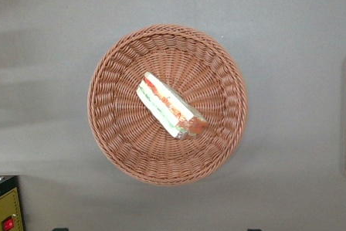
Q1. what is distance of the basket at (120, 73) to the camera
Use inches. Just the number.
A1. 22.6

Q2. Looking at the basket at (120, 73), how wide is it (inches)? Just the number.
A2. 11.5

